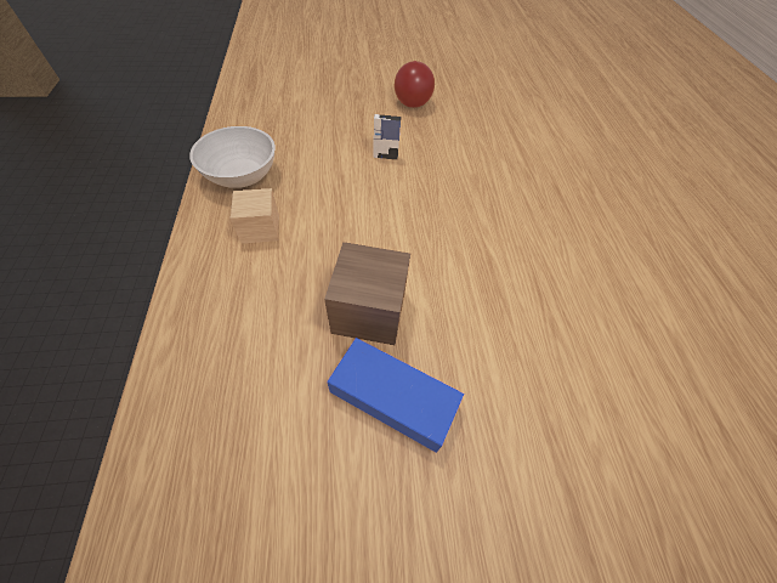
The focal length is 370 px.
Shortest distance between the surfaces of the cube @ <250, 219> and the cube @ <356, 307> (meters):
0.09
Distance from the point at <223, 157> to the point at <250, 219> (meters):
0.14
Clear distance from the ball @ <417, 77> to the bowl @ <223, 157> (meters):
0.19
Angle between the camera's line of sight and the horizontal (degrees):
57
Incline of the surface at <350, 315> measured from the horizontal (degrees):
90
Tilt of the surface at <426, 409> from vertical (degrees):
90
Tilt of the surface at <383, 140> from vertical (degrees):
0
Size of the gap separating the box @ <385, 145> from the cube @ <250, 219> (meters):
0.15
